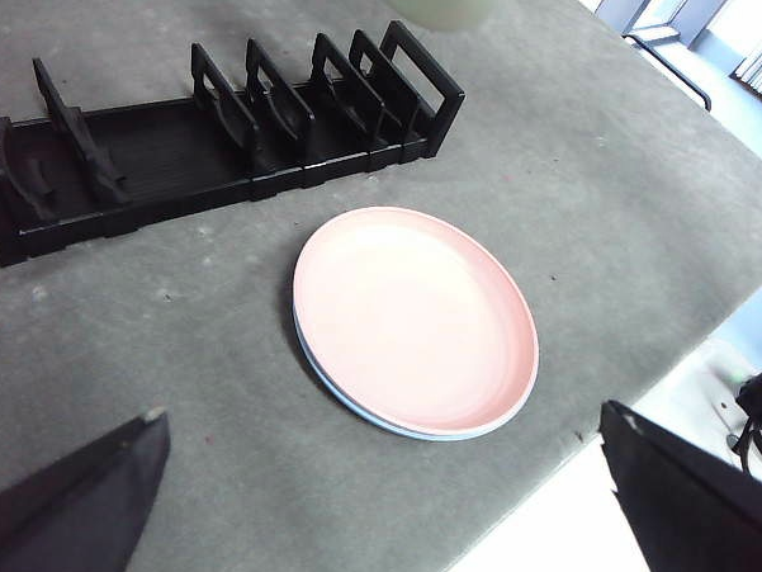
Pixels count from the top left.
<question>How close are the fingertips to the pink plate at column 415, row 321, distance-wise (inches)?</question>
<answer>13.5 inches</answer>
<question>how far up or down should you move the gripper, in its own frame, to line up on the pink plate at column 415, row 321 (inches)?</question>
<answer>down 4.7 inches</answer>
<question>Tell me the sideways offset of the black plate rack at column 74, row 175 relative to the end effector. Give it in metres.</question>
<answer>left 0.238 metres</answer>
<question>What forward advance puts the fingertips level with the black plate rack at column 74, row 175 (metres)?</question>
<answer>0.336 metres</answer>
